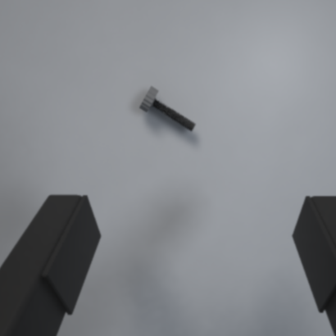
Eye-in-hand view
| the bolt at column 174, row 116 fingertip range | 6.3 cm |
